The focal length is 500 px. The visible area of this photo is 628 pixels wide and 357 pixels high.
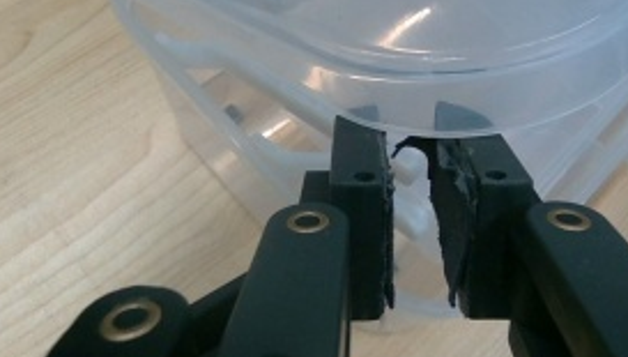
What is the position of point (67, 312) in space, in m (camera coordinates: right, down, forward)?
(-0.111, 0.060, 0.242)

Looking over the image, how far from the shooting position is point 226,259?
254 mm

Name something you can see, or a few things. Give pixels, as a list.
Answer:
- box (458, 3)

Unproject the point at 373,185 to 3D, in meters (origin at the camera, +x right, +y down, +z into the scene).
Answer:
(0.010, 0.001, 0.082)

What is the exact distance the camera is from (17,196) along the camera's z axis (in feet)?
0.861

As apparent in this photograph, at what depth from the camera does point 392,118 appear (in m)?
0.098

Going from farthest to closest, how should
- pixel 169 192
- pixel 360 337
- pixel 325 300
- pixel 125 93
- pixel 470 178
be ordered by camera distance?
pixel 125 93 → pixel 169 192 → pixel 360 337 → pixel 470 178 → pixel 325 300

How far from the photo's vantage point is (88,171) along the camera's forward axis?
0.883ft

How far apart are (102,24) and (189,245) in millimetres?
150

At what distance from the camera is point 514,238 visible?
0.253 ft

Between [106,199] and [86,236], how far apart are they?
0.020m

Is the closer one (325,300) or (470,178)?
(325,300)

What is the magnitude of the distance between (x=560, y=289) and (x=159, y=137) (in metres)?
0.247

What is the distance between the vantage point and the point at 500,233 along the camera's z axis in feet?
0.263

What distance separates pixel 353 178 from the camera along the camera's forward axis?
0.085 metres

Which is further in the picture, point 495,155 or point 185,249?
point 185,249

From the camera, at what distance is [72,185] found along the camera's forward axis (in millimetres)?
266
